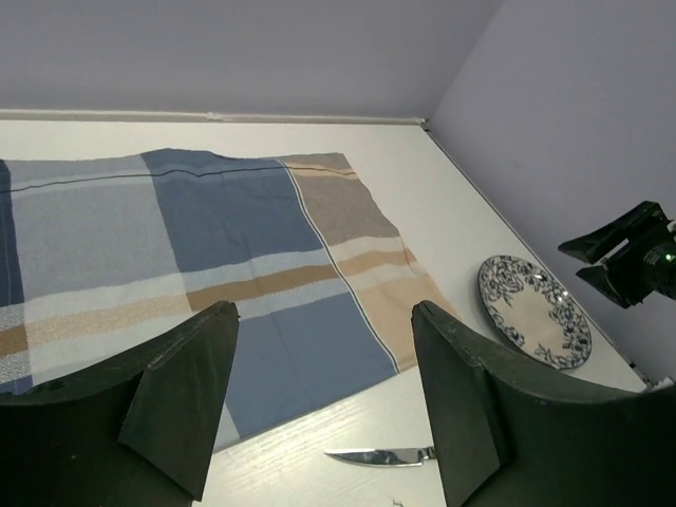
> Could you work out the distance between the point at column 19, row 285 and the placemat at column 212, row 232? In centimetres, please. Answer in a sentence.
A string stretched from the point at column 19, row 285 to the placemat at column 212, row 232 would measure 21.0 centimeters.
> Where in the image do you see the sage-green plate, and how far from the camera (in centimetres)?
This image doesn't seem to have a sage-green plate in it.
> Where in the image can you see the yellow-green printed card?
I don't see a yellow-green printed card.
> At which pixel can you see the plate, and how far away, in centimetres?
column 534, row 313, 68.5 centimeters
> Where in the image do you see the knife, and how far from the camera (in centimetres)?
column 379, row 456, 44.2 centimeters
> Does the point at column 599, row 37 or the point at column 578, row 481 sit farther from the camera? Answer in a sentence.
Of the pair the point at column 599, row 37 and the point at column 578, row 481, the one farther out is the point at column 599, row 37.
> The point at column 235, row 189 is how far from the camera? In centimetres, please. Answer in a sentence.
The camera is separated from the point at column 235, row 189 by 60.1 centimeters.
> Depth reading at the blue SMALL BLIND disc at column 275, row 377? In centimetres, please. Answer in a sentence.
I can't find the blue SMALL BLIND disc in this picture.
